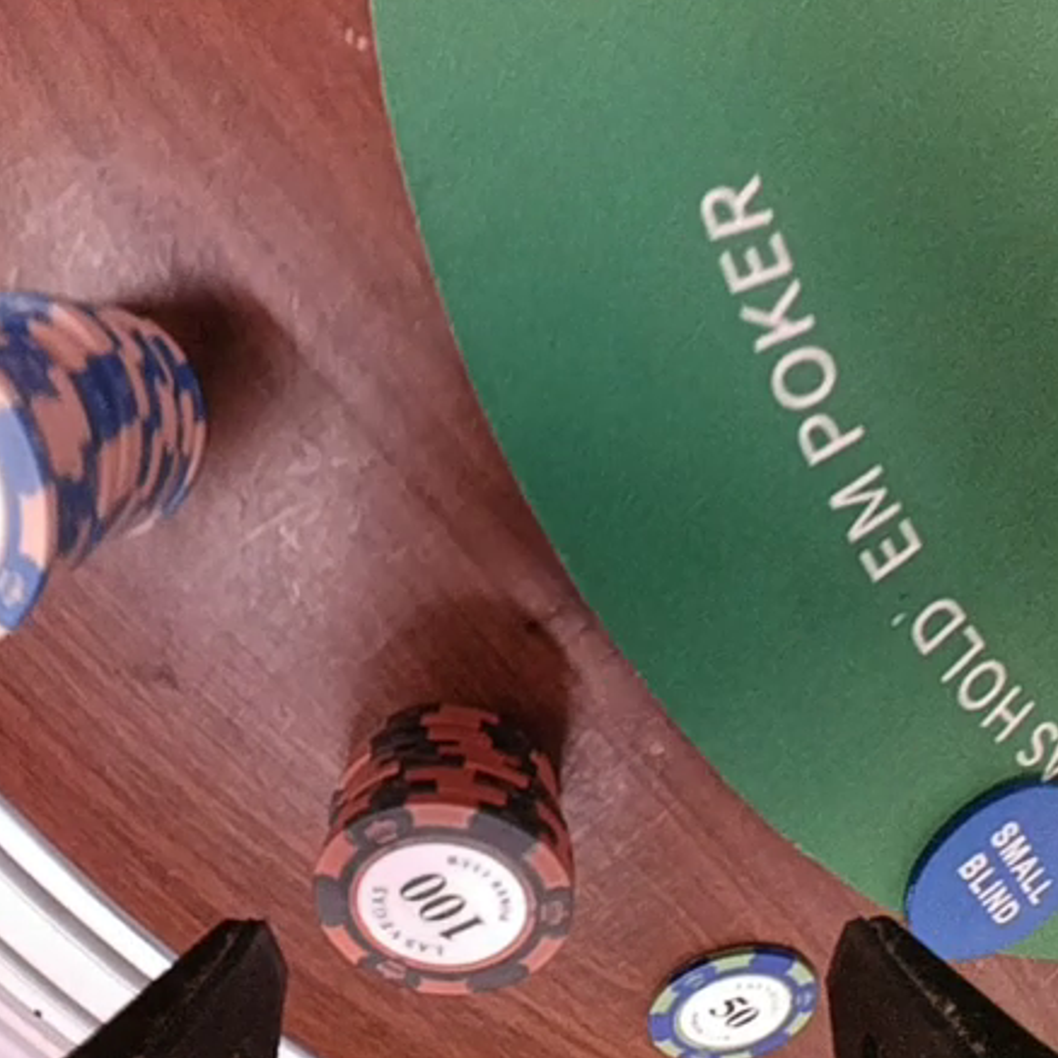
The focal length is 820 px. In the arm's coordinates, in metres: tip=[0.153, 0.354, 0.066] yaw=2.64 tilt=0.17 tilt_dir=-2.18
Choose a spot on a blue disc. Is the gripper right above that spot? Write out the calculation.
Blue disc: pixel (1006, 863)
Where the gripper would land: (553, 877)
Offset right in the picture ≈ 0.098 m
Offset up in the picture ≈ -0.032 m
Picture right, in the arm's axes = (cos(yaw), sin(yaw)) = (cos(2.64), sin(2.64)) = (-0.877, 0.481)
Picture up, in the arm's axes = (-sin(yaw), cos(yaw)) = (-0.481, -0.877)
Move = offset right · picture right + offset up · picture up = 0.098 · (-0.877, 0.481) + (-0.032) · (-0.481, -0.877) = (-0.071, 0.075) m
Target = tip + move = (0.153, 0.354) + (-0.071, 0.075) = (0.082, 0.429) m
Length of the move = √((-0.071)² + 0.075²) = 0.103 m
Lined up (within 0.02 m)? 0.103 ≥ 0.02, so no
